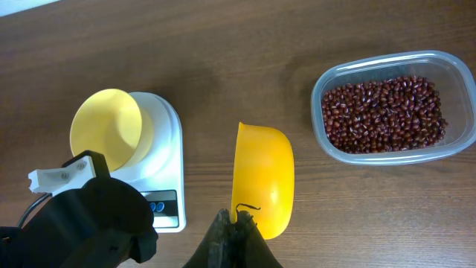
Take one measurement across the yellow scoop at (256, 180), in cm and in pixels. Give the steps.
True size ≈ 2.9 cm
Edge pixels: (233, 179), (293, 183)
Size in pixels = √((293 − 233)² + (183 − 179)²) = 60 px
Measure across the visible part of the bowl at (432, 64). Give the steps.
True size ≈ 12.2 cm
Edge pixels: (388, 55), (401, 164)
Size in pixels = √((401 − 388)² + (164 − 55)²) = 110 px
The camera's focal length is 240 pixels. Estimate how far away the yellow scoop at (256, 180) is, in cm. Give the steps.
Distance = focal length × true size / size in pixels = 240 × 2.9 / 60 = 11.6 cm
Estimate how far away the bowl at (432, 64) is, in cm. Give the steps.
Distance = focal length × true size / size in pixels = 240 × 12.2 / 110 = 26.6 cm
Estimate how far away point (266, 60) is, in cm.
38.7
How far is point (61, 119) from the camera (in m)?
0.464
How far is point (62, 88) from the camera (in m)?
0.479
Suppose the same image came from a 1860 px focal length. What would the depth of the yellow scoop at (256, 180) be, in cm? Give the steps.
Distance = focal length × true size / size in pixels = 1860 × 2.9 / 60 = 89.9 cm
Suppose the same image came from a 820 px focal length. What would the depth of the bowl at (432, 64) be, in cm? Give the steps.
Distance = focal length × true size / size in pixels = 820 × 12.2 / 110 = 90.9 cm
